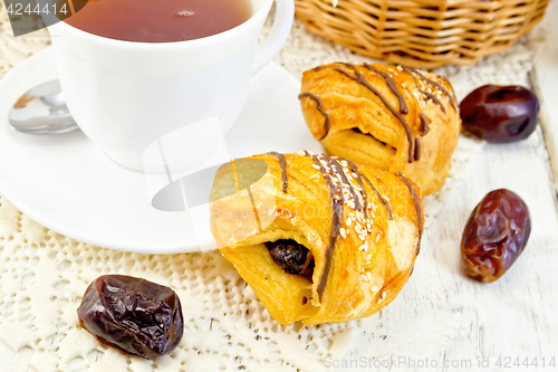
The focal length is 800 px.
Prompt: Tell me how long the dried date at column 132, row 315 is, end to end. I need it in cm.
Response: Estimated 4.0 centimeters.

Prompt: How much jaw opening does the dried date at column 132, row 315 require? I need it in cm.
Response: 2.8 centimeters or so.

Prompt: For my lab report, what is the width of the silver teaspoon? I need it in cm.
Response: My estimate is 2.8 centimeters.

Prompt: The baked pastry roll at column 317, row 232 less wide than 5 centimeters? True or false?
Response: False.

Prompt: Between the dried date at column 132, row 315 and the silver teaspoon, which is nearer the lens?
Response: That's the dried date.

